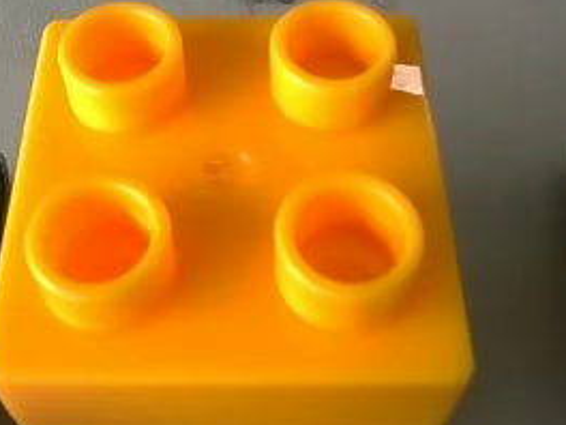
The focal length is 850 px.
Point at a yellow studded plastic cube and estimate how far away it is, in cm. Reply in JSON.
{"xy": [228, 329], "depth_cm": 6.1}
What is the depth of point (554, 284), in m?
0.090
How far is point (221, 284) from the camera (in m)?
0.063
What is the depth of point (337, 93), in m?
0.068
